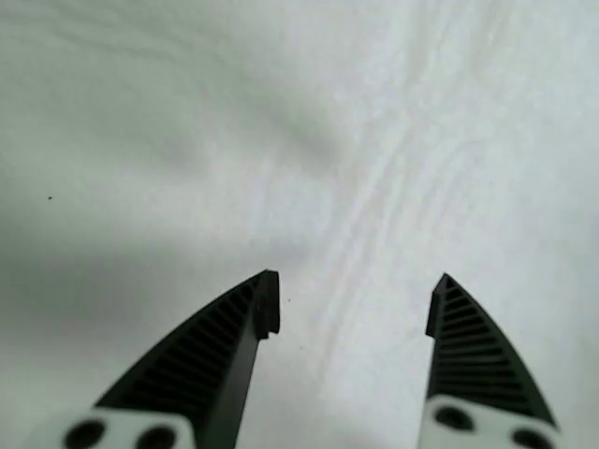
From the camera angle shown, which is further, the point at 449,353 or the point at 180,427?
the point at 449,353

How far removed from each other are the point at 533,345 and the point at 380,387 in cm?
7.2

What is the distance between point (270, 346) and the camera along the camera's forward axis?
18.7 centimetres

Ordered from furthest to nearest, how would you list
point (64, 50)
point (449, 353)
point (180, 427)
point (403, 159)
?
point (403, 159) → point (64, 50) → point (449, 353) → point (180, 427)

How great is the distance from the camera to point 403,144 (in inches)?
5.67

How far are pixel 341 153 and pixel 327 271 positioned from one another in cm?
4.9

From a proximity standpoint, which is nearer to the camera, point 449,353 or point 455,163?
point 449,353

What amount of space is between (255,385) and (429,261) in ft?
0.326

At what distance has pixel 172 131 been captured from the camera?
0.139 m

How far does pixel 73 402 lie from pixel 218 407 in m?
0.157

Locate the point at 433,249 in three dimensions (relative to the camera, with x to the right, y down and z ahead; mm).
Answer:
(53, 9, 165)

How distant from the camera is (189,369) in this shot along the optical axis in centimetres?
8.8

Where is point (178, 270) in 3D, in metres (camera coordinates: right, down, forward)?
(-0.047, 0.018, 0.165)

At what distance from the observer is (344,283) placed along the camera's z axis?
172mm

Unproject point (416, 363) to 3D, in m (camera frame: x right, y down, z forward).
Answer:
(0.054, 0.064, 0.195)

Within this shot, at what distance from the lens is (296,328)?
7.19 inches

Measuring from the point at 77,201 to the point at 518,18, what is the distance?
0.155m

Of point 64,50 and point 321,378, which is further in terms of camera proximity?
point 321,378

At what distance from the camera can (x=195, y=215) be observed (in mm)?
154

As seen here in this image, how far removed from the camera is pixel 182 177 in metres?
0.147

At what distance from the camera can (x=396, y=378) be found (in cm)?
20.0

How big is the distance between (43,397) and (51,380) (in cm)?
1.3

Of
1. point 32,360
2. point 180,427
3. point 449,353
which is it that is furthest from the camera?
point 32,360
